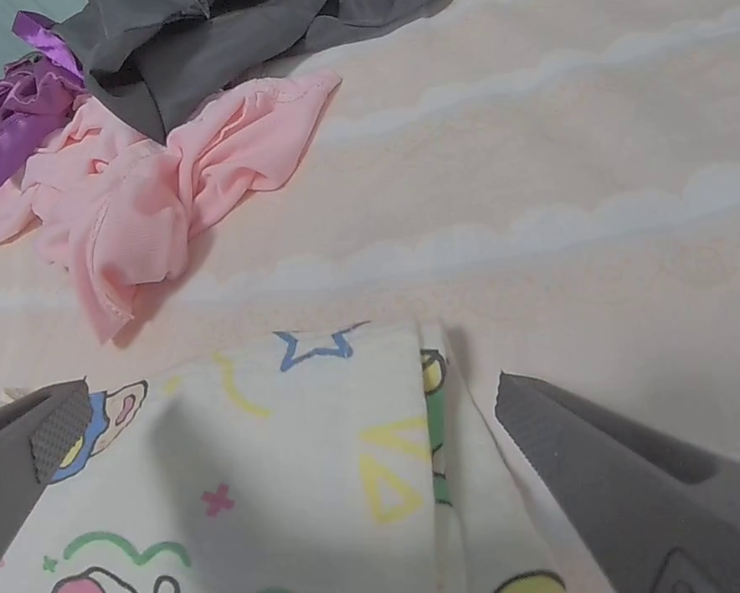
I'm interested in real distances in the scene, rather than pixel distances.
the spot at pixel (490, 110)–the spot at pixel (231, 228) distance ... 5 inches
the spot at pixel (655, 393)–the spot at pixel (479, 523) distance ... 2 inches
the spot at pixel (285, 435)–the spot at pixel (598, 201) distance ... 4 inches
